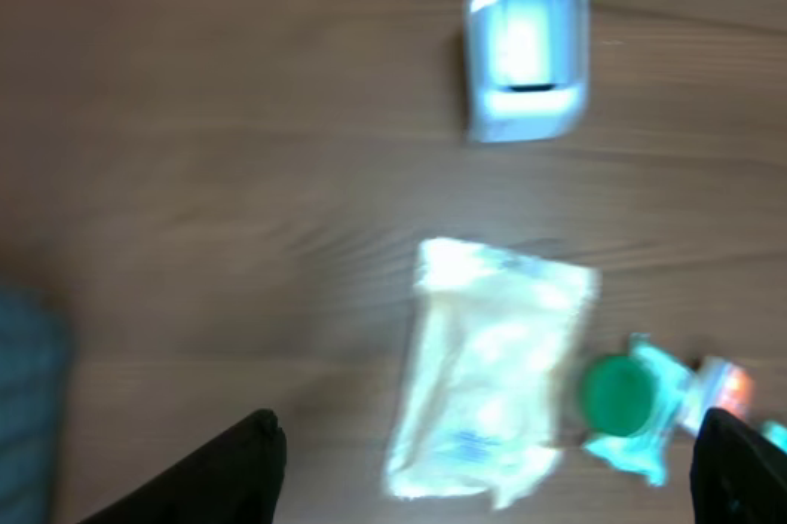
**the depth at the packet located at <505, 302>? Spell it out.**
forty-four centimetres

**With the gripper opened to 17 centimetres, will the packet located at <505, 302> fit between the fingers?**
yes

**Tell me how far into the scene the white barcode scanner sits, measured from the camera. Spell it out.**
forty-one centimetres

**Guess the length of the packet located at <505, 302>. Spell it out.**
twenty-two centimetres

